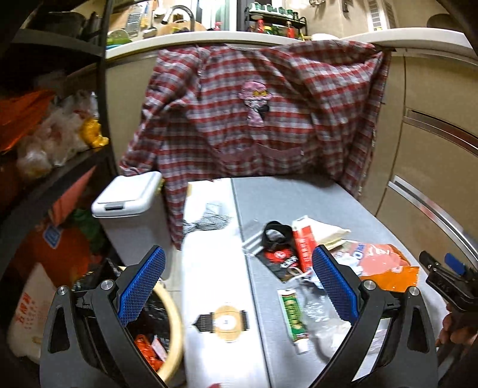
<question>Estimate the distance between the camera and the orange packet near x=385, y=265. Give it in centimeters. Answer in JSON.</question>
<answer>{"result_cm": 23.5}</answer>
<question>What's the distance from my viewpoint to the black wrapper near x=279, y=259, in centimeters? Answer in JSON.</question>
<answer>{"result_cm": 31.3}</answer>
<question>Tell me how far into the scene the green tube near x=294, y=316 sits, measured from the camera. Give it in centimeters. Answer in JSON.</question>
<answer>{"result_cm": 21.2}</answer>
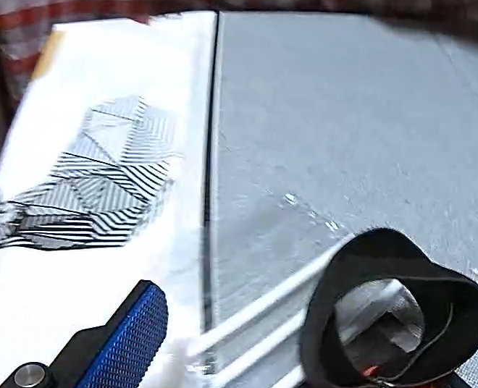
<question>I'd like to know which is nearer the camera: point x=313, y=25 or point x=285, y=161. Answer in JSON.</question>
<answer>{"result": "point x=285, y=161"}</answer>
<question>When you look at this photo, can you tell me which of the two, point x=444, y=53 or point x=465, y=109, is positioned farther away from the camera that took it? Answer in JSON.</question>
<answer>{"result": "point x=444, y=53"}</answer>
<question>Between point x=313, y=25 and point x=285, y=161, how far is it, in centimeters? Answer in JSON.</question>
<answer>{"result_cm": 18.5}</answer>
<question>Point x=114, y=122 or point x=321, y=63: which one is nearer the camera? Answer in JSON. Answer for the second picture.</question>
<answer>{"result": "point x=114, y=122"}</answer>
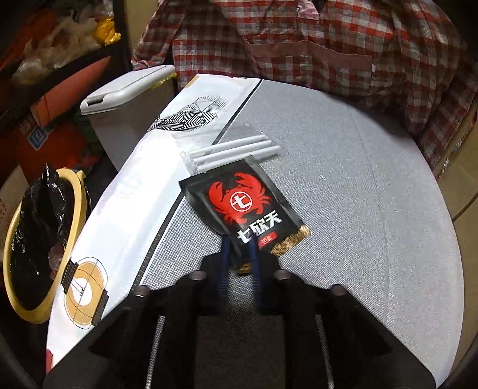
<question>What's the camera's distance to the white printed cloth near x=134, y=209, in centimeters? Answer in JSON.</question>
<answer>{"result_cm": 14.6}</answer>
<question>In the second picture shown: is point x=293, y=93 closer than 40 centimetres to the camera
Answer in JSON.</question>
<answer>{"result": true}</answer>
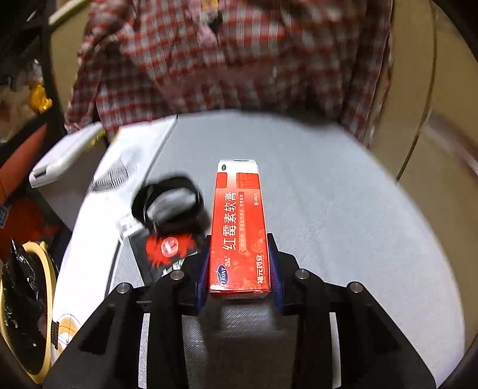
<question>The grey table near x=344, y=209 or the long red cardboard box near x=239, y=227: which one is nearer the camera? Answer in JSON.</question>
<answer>{"result": "long red cardboard box"}</answer>
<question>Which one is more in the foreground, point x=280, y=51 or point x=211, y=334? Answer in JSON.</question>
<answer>{"result": "point x=211, y=334"}</answer>
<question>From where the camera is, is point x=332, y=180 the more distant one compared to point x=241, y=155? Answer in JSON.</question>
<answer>{"result": false}</answer>
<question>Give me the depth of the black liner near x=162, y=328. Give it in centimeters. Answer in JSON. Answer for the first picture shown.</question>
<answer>{"result_cm": 21.9}</answer>
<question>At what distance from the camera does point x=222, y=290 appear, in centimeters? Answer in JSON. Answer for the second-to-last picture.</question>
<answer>{"result_cm": 7.3}</answer>
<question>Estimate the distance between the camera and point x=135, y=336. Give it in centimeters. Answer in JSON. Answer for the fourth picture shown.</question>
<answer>{"result_cm": 4.9}</answer>
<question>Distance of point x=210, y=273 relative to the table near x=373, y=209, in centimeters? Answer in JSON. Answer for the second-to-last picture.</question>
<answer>{"result_cm": 16.9}</answer>
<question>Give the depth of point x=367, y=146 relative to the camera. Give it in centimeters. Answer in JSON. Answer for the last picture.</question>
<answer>{"result_cm": 27.3}</answer>
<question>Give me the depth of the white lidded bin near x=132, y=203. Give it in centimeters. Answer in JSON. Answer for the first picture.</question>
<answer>{"result_cm": 41.5}</answer>
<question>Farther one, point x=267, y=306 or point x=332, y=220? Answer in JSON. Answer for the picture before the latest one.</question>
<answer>{"result": "point x=332, y=220"}</answer>
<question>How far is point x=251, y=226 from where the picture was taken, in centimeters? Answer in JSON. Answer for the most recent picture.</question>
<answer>{"result_cm": 11.1}</answer>
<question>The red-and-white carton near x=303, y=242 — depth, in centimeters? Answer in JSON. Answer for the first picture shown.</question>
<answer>{"result_cm": 30.0}</answer>
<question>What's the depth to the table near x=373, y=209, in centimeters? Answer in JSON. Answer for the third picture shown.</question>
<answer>{"result_cm": 15.2}</answer>
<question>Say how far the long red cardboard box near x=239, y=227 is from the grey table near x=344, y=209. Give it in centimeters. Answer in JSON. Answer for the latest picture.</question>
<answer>{"result_cm": 14.0}</answer>
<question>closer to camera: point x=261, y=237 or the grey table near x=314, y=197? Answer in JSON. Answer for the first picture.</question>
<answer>{"result": "point x=261, y=237"}</answer>
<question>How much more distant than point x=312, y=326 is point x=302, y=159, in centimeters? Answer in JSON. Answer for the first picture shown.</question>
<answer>{"result_cm": 37.8}</answer>
